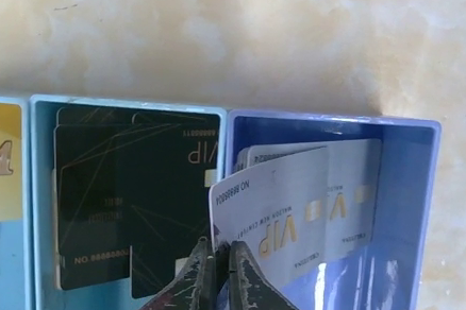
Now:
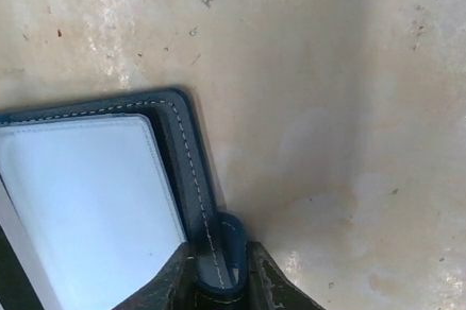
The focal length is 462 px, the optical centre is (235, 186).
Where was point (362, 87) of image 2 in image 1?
out of view
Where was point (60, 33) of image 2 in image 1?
out of view
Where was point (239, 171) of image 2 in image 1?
out of view
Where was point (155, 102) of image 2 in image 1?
out of view
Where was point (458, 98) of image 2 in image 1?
out of view
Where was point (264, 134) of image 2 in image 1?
out of view
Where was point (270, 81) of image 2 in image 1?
out of view
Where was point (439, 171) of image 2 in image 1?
out of view
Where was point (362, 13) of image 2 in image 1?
out of view
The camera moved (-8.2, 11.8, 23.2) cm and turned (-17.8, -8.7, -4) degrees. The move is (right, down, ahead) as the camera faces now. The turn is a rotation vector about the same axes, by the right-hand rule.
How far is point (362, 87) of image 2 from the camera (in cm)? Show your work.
Match in image 1: out of view, so can't triangulate
Estimated depth ≈ 11.7 cm
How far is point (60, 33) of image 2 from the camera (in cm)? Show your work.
Match in image 1: out of view, so can't triangulate
Estimated depth ≈ 13.2 cm
